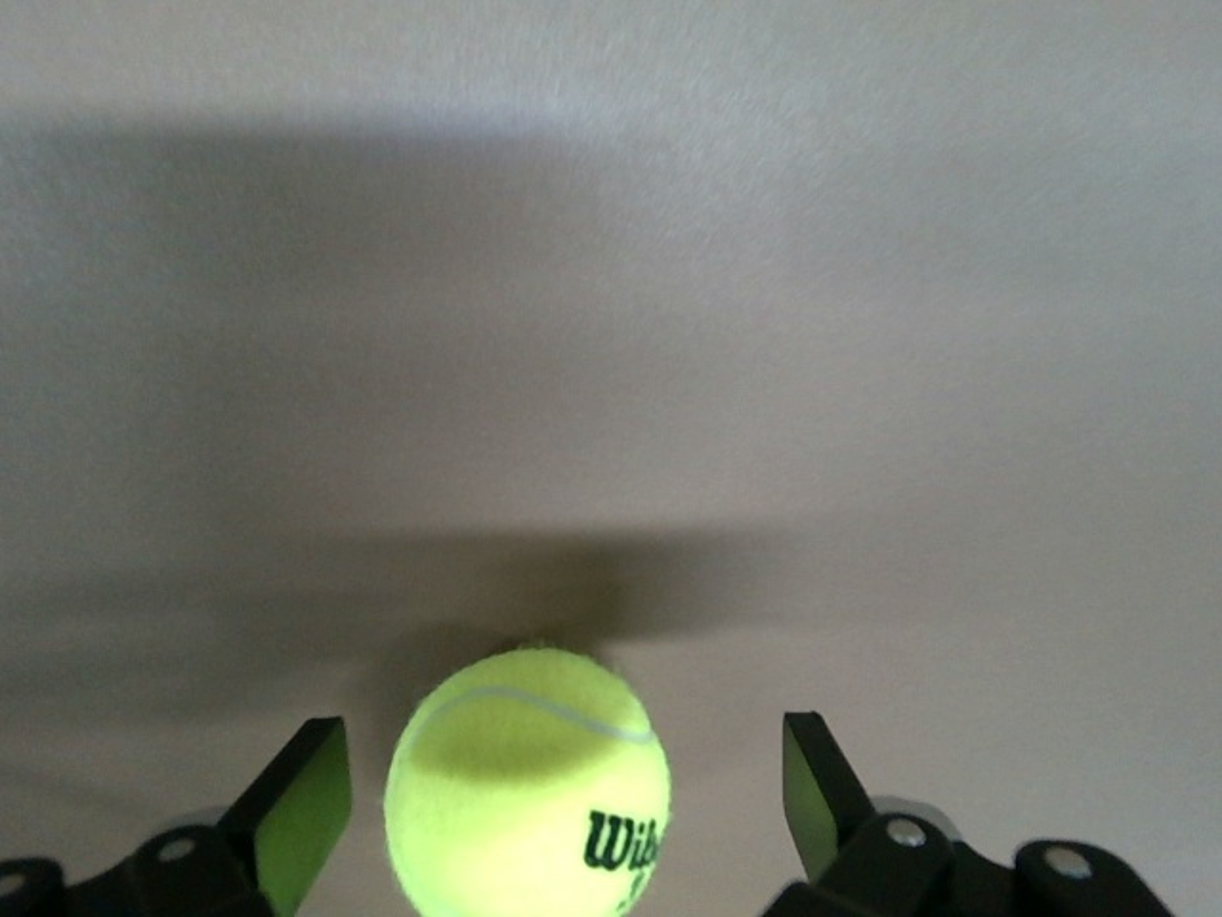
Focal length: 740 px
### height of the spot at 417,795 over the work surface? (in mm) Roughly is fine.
44

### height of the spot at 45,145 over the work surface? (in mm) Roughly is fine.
0

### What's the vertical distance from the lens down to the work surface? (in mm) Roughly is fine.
173

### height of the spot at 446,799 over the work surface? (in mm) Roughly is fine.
49

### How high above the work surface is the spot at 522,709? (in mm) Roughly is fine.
38

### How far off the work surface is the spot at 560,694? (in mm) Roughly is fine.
34

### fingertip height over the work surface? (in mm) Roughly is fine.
40

